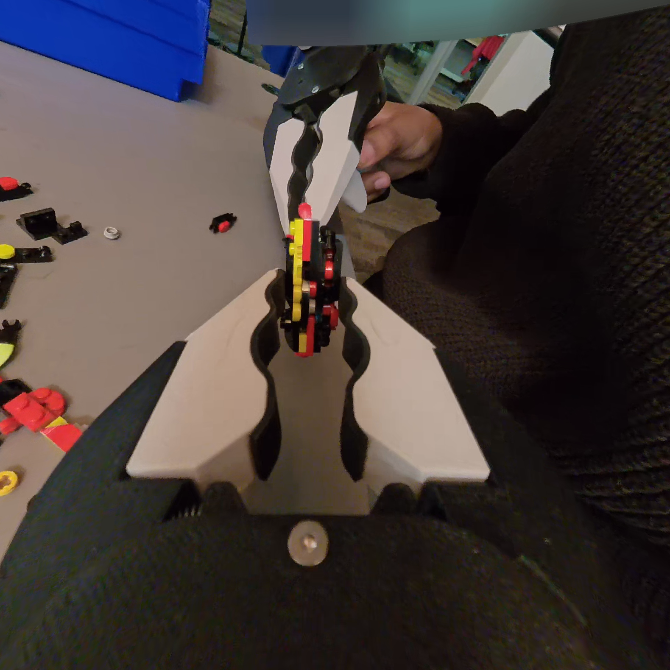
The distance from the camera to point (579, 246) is 16 cm.
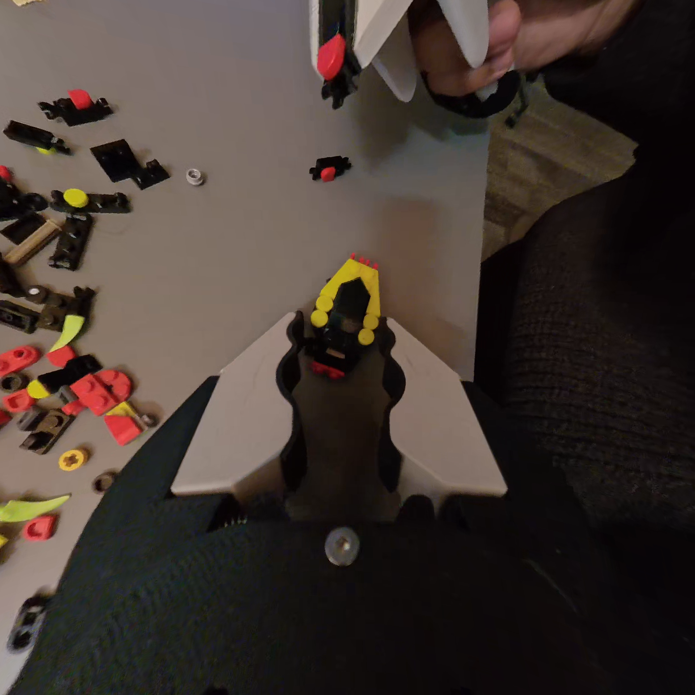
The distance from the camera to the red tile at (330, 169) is 17 cm.
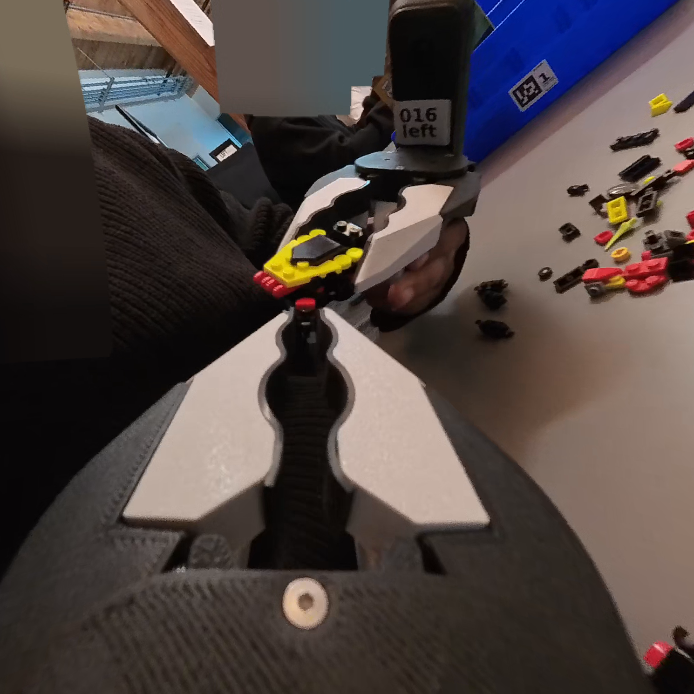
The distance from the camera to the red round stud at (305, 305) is 14 cm.
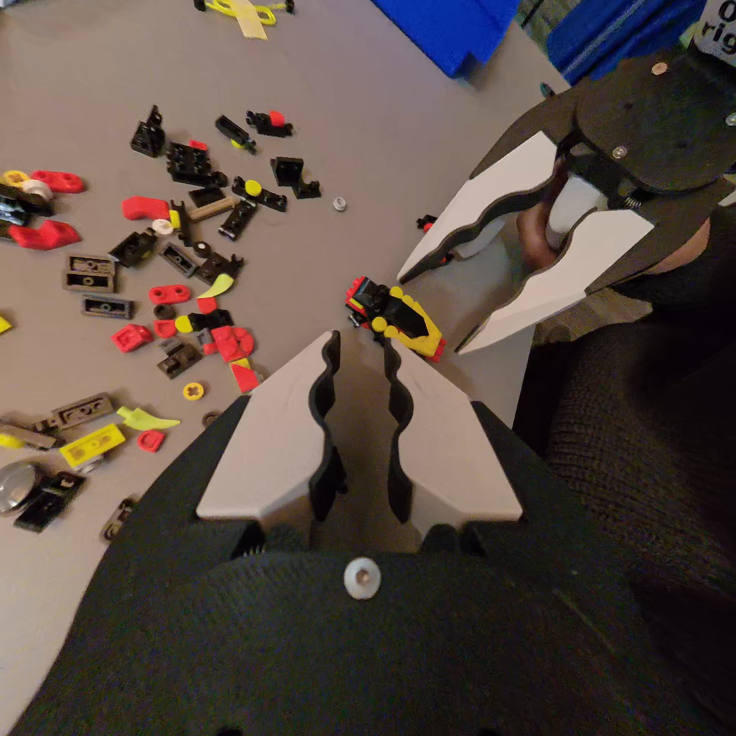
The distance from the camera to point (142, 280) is 14 cm.
